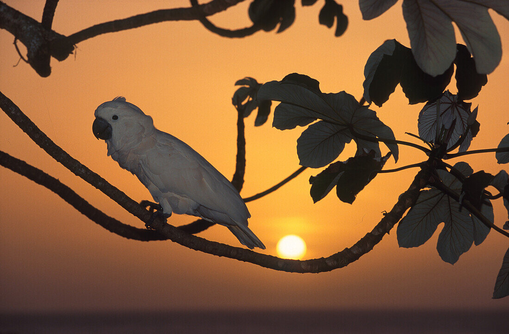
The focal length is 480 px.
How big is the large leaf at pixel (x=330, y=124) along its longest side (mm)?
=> 310 mm.
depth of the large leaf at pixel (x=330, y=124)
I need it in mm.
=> 998 mm.
